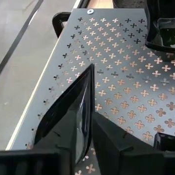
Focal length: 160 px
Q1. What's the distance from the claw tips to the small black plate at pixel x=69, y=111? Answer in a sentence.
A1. It measures 1.3 cm.

